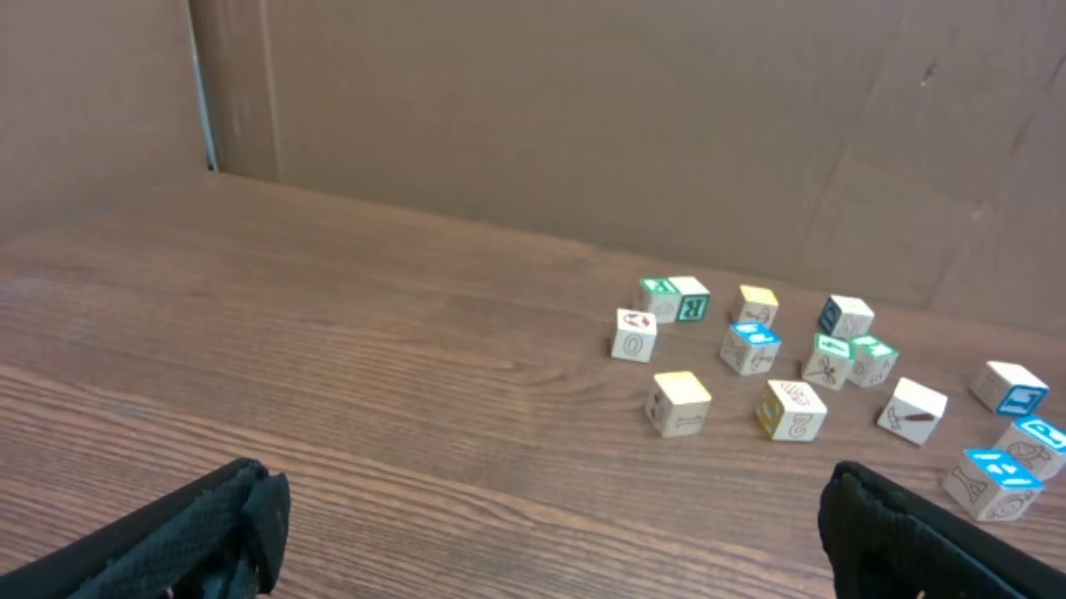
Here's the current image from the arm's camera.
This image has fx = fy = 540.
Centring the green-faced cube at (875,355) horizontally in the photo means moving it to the left.
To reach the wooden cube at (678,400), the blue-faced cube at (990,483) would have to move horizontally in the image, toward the left.
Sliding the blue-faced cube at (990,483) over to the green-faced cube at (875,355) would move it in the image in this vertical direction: up.
